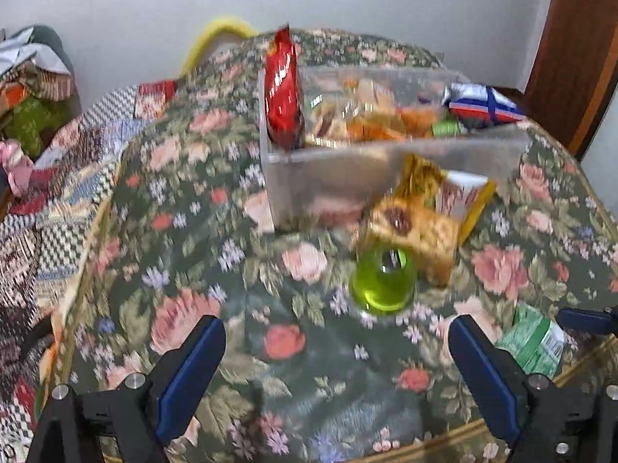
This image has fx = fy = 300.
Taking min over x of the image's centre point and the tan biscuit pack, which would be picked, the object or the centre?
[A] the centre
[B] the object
A
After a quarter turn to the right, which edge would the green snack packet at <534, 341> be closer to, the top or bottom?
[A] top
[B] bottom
B
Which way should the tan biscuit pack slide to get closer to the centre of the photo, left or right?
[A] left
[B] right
A
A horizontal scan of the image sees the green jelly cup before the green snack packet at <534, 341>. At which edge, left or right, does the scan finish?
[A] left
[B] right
B
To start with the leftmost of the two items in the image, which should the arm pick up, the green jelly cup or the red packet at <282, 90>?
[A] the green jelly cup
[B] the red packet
B
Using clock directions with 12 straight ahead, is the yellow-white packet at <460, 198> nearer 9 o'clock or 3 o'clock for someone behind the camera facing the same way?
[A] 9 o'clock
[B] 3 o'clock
B
